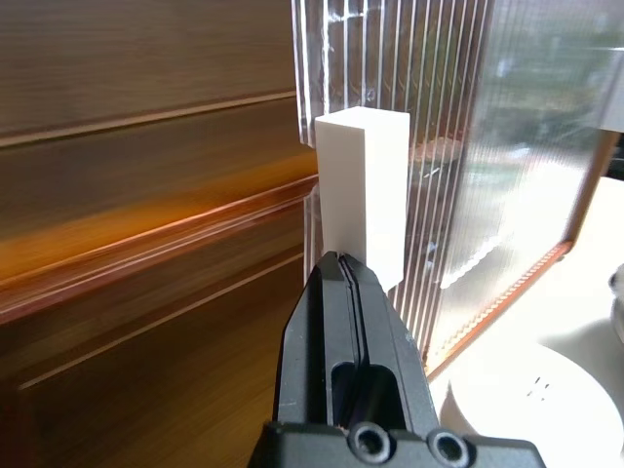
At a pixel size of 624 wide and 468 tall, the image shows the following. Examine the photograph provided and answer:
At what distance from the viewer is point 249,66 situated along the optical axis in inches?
5.32

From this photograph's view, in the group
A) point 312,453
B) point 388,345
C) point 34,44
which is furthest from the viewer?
point 34,44

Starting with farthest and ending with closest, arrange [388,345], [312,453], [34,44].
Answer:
[34,44], [388,345], [312,453]

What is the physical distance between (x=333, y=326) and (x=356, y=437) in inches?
0.82

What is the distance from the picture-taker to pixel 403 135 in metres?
0.101

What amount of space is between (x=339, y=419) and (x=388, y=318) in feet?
0.073

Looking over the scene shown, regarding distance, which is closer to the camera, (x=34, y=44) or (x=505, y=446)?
(x=505, y=446)

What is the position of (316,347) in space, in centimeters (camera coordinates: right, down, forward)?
(0.1, 2.1, 7.1)

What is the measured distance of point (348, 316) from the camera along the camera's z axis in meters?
0.076

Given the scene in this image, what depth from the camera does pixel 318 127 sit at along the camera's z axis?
0.104m

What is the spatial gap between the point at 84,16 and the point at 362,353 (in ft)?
0.390

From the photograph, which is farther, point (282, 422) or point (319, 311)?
point (319, 311)

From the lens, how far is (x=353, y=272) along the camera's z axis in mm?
101

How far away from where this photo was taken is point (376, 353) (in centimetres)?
7.1

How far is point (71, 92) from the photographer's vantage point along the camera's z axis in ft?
0.372

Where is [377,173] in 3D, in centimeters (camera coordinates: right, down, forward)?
(1.7, -1.6, 9.9)

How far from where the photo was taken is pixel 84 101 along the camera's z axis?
0.116m

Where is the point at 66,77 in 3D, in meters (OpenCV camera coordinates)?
(-0.072, -0.046, 0.111)

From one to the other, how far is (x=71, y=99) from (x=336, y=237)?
89 millimetres

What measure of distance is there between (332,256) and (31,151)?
0.110 meters

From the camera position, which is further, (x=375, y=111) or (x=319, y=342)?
(x=375, y=111)

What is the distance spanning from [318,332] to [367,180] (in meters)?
0.043

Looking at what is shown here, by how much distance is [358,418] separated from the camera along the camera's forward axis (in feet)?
0.244
